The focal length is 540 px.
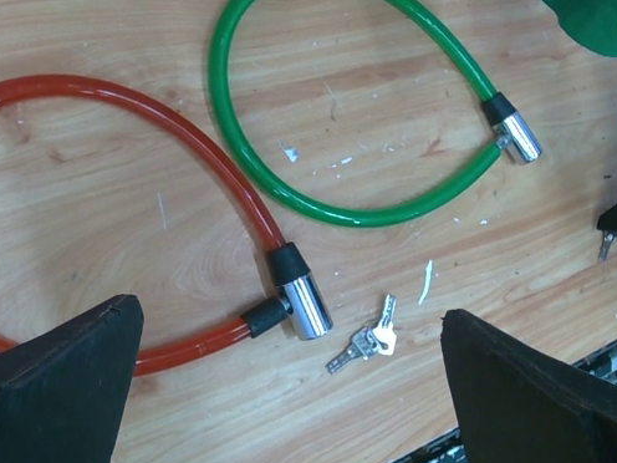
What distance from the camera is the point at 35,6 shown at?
303 mm

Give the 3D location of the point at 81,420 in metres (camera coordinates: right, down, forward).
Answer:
(-0.046, 0.038, 0.106)

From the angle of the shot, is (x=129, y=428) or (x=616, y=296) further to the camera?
(x=616, y=296)

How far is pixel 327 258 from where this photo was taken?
36.5 cm

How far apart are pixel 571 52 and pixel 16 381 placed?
1.677ft

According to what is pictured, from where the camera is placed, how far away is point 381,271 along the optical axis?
0.380 meters

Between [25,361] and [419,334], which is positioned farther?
[419,334]

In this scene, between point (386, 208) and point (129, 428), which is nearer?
point (129, 428)

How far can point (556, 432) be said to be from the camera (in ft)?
0.272

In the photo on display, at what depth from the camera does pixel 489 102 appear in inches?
16.39

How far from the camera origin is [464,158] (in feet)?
1.374

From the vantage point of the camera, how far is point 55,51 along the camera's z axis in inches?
12.04

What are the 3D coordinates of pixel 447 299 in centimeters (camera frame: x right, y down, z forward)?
(10.3, 5.1, 40.2)

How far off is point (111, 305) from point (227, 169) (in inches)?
8.24

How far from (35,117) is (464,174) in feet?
0.949

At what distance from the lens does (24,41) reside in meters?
0.299

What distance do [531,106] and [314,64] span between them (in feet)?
0.648

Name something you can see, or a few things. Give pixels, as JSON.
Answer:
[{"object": "green cable lock", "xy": [218, 71]}]
